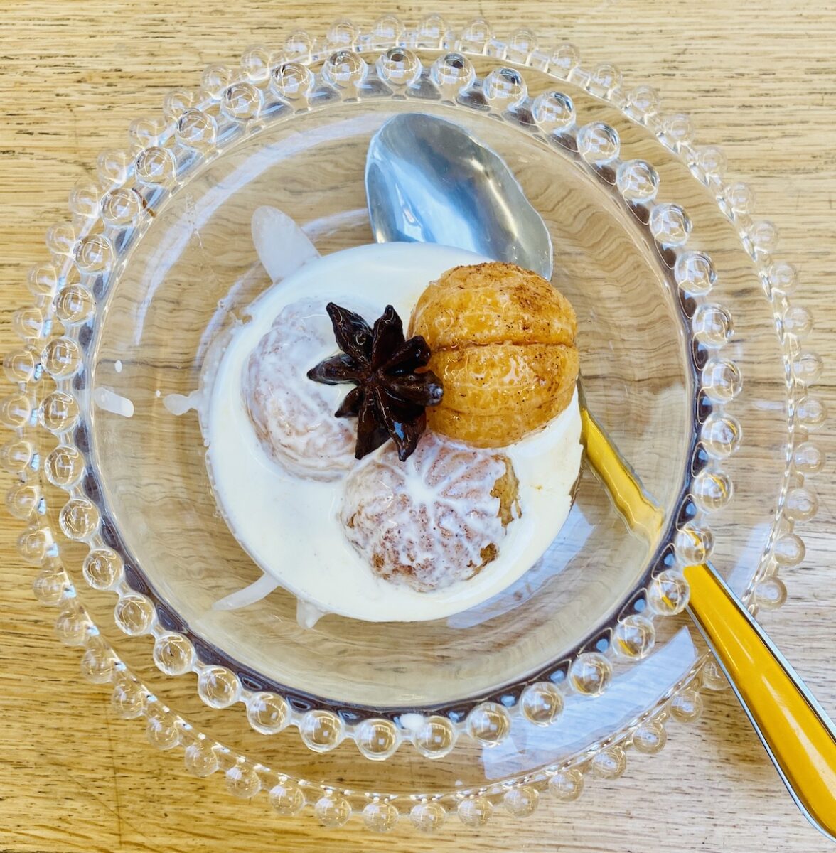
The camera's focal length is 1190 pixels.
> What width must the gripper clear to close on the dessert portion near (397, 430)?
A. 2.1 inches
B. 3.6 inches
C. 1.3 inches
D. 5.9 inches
B. 3.6 inches
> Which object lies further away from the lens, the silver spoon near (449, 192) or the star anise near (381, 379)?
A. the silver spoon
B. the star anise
A. the silver spoon
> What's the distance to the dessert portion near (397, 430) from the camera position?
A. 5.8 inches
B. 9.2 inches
B. 9.2 inches
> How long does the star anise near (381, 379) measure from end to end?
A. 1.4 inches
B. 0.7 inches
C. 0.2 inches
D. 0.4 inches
A. 1.4 inches
